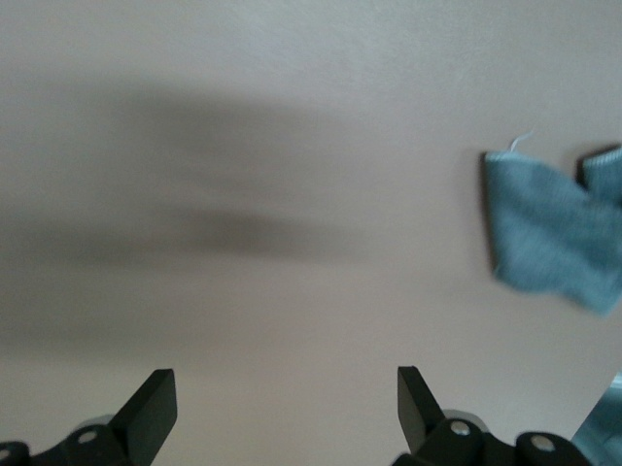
Alignment to the towel located at x=556, y=227, two components please: lateral and vertical.
right: 24.2 centimetres and up: 4.4 centimetres
how far till the fingertips are even with the towel located at x=556, y=227
19.2 centimetres
